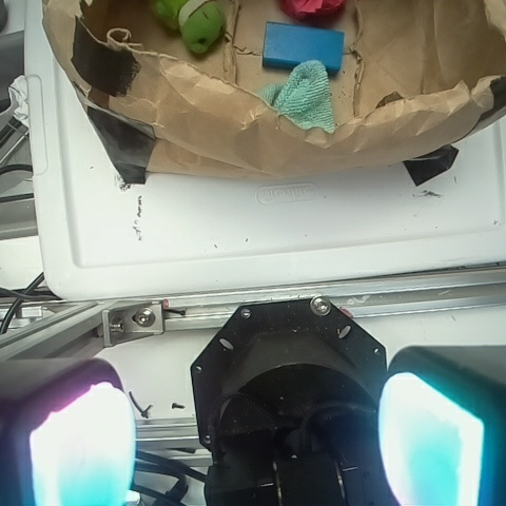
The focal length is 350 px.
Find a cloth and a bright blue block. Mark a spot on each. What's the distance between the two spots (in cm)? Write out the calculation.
Cloth: pixel (302, 99), depth ≈ 25.8 cm
Bright blue block: pixel (290, 44), depth ≈ 26.5 cm
Gap in the image plane ≈ 4.8 cm
Depth gap = 26.5 - 25.8 = 0.7 cm
Distance = sqrt(gap in the image plane^2 + depth gap^2) = sqrt(4.8^2 + 0.7^2) = 4.9 cm
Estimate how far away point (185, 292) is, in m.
0.292
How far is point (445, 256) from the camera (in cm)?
27.6
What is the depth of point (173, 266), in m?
0.293
